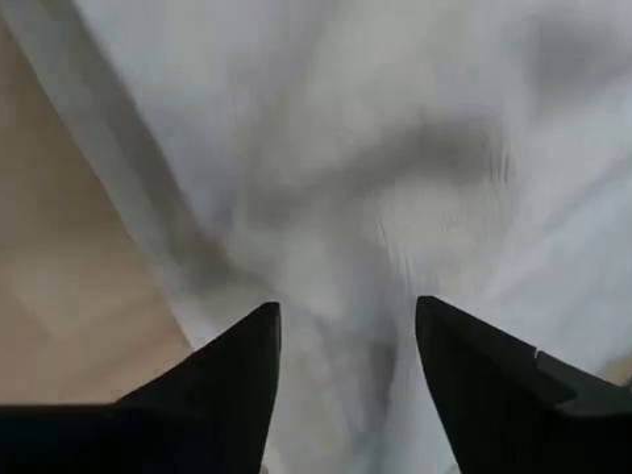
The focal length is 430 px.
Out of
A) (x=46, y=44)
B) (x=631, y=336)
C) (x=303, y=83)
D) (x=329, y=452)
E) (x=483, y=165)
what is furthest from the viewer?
(x=631, y=336)

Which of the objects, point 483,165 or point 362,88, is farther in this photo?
point 483,165

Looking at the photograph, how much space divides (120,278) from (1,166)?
3.5cm

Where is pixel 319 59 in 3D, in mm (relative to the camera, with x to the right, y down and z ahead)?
(1, -43, 103)

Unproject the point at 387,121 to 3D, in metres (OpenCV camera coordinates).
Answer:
(0.020, -0.032, 0.119)

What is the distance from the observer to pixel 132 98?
8.9 cm

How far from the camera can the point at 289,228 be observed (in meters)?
0.12

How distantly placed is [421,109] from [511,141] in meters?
0.04

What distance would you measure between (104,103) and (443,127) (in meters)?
0.09

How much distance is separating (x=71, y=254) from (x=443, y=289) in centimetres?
12.3

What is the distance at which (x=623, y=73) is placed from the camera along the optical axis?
0.15 m

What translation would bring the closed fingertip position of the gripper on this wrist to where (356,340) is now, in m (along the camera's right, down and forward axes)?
(0.005, 0.017, 0.044)

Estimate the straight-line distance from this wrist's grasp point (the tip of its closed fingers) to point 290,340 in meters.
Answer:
0.04

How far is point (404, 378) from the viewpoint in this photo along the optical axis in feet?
0.58

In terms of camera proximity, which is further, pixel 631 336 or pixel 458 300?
pixel 631 336

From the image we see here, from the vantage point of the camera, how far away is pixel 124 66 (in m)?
0.09

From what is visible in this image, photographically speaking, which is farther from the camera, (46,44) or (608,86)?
(608,86)

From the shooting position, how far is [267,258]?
122mm

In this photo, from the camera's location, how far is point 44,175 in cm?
8.9

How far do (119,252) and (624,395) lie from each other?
0.337 feet

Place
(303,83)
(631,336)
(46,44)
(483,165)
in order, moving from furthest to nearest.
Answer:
(631,336) → (483,165) → (303,83) → (46,44)

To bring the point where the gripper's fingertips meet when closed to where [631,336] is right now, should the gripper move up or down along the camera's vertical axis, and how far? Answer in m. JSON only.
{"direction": "down", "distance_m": 0.041}

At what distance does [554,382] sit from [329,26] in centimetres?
8.7

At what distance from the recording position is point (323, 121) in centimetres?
11.0

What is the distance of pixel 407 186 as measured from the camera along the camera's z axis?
0.433 feet

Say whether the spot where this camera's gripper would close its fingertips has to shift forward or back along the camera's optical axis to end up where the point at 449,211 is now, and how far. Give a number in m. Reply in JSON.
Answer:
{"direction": "forward", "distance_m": 0.035}

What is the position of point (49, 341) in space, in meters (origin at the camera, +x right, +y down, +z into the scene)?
(-0.067, 0.026, 0.106)
